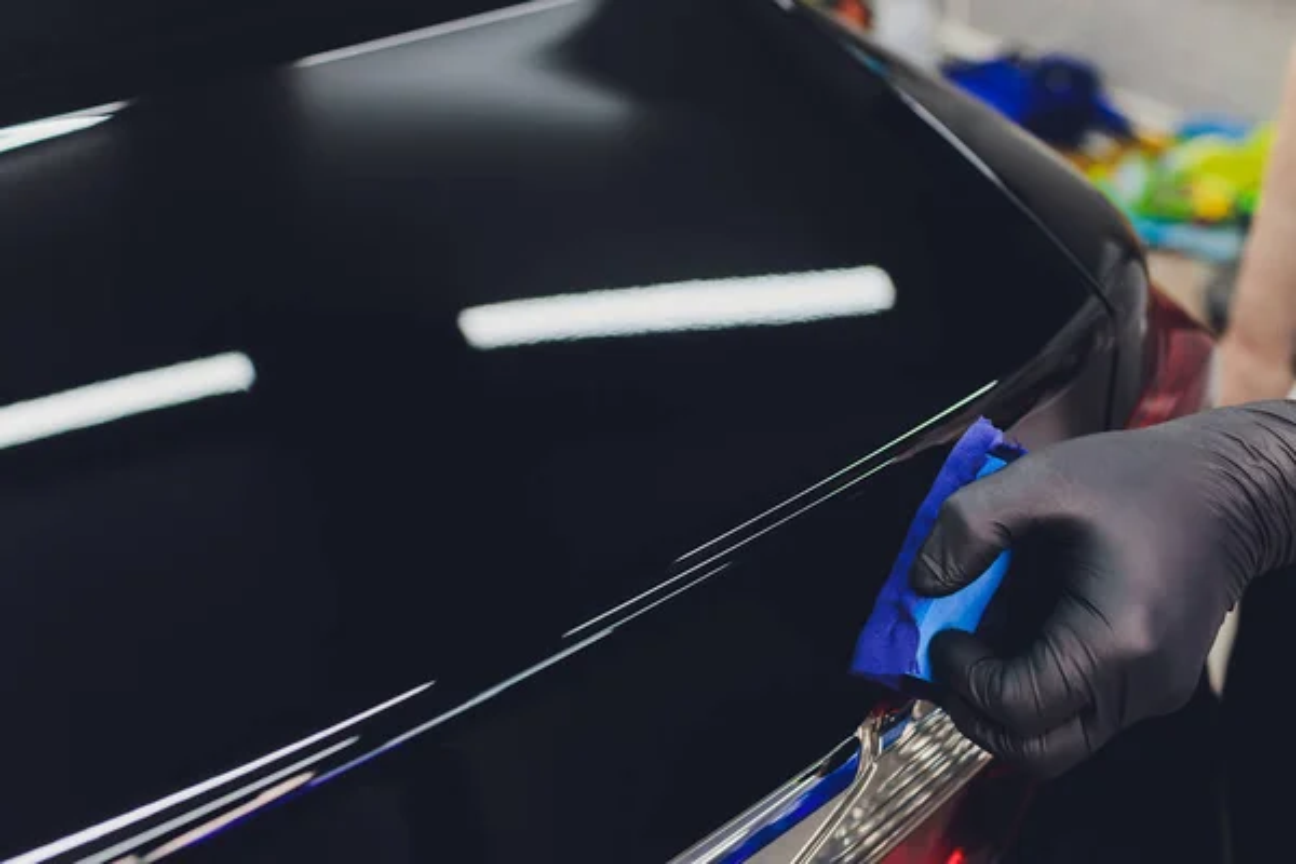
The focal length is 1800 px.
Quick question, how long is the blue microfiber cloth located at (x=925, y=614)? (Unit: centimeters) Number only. 8.5
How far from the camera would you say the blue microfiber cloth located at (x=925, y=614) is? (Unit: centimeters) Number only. 54.5
